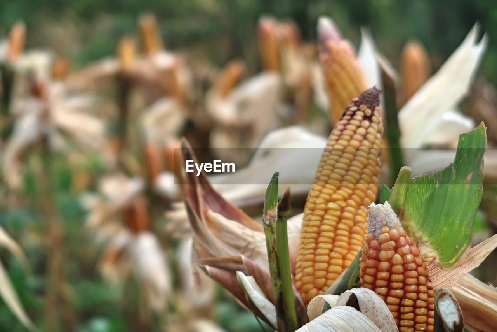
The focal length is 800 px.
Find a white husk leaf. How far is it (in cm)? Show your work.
Position in the image: (440, 92)
Endpoints: (401, 144), (484, 36)
Span in pixels = sqrt((484 - 401)**2 + (144 - 36)**2) = 136 px
Real span ~ 13.7 cm
Depth = focal length * real span / span in pixels = 800 * 13.7 / 136 = 80.6 cm
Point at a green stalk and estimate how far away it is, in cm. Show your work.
Position in the image: (273, 248)
Endpoints: (273, 175), (280, 331)
Span in pixels = sqrt((280 - 273)**2 + (331 - 175)**2) = 156 px
Real span ~ 10.4 cm
Depth = focal length * real span / span in pixels = 800 * 10.4 / 156 = 53.3 cm
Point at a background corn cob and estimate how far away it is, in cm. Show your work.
Position in the image: (341, 197)
Endpoints: (308, 301), (372, 88)
Span in pixels = sqrt((372 - 308)**2 + (301 - 88)**2) = 222 px
Real span ~ 15.9 cm
Depth = focal length * real span / span in pixels = 800 * 15.9 / 222 = 57.3 cm
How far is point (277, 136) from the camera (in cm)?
80.4
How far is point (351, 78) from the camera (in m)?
0.73
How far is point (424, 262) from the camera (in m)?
0.53
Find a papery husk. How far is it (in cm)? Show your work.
Position in the image: (220, 220)
Endpoints: (182, 144), (262, 264)
Span in pixels = sqrt((262 - 182)**2 + (264 - 144)**2) = 144 px
Real span ~ 11.6 cm
Depth = focal length * real span / span in pixels = 800 * 11.6 / 144 = 64.4 cm
